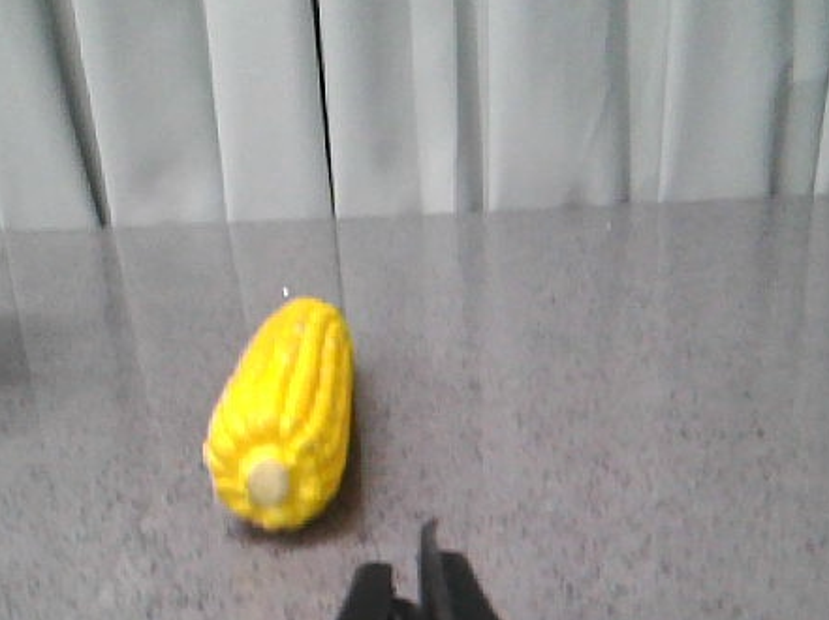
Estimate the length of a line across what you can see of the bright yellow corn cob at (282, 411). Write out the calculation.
Real size ~ 4.6 cm
Endpoints: (223, 395), (348, 429)
Size in pixels = sqrt((348 - 223)**2 + (429 - 395)**2) = 130 px
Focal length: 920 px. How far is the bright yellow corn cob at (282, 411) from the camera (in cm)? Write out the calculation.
Depth = focal length * real size / size in pixels = 920 * 4.6 / 130 = 32.6 cm
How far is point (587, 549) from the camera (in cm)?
30.8
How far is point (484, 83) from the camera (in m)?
0.73
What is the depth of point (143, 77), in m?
0.74
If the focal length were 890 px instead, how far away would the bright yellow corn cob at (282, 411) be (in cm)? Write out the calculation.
Depth = focal length * real size / size in pixels = 890 * 4.6 / 130 = 31.5 cm
